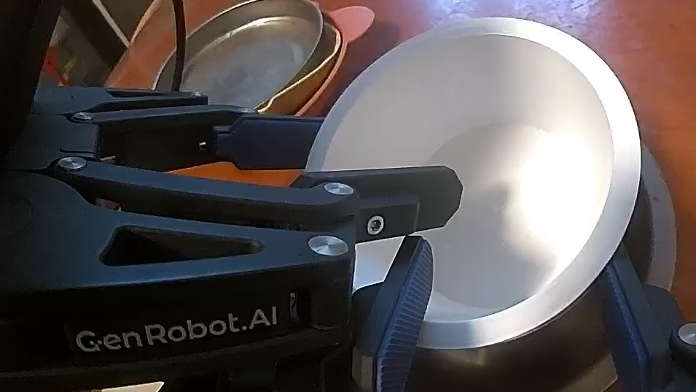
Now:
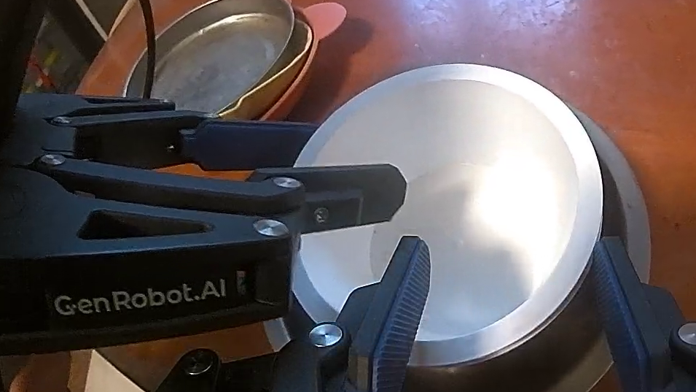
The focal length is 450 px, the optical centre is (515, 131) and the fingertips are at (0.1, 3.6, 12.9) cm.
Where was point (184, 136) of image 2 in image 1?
[217, 133]
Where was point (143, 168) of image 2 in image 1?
[174, 170]
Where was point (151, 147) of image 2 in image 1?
[181, 145]
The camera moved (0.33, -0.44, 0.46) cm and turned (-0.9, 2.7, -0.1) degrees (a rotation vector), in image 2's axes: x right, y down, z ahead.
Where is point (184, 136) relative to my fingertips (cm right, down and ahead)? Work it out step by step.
Match in image 1: (217, 133)
Lens distortion: too large to triangulate
Estimated depth ≈ 12.4 cm
Right of the camera ≈ -11.4 cm
Down from the camera ≈ 0.2 cm
From the fingertips = (right, down, depth) - fingertips = (-11.4, 0.2, 12.4) - (0.1, 3.6, 12.9) = (-11.5, -3.4, -0.5) cm
If I closed now, would that point be between the fingertips? no
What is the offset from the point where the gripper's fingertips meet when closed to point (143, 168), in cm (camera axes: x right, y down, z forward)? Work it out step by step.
Match in image 1: (174, 170)
Lens distortion: too large to triangulate
Estimated depth ≈ 11.5 cm
Right of the camera ≈ -12.8 cm
Down from the camera ≈ 1.3 cm
From the fingertips = (right, down, depth) - fingertips = (-12.8, 1.3, 11.5) - (0.1, 3.6, 12.9) = (-12.9, -2.3, -1.4) cm
If I closed now, would that point be between the fingertips? no
